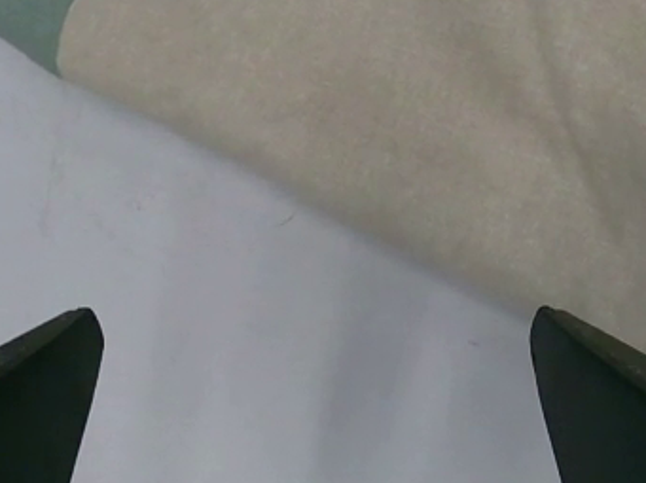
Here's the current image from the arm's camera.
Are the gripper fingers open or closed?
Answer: Open, spread apart
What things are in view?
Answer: A piece of beige cloth-like material, a pale smooth surface, a bit of green in a corner and two dark gripper fingers.
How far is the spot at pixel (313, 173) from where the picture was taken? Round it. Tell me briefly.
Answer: The camera sees the spot at pixel (313, 173) at a depth of 25 cm.
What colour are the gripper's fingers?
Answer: Black or very dark grey
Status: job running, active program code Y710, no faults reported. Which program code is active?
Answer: The active program code is Y710.
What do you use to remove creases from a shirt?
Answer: An iron
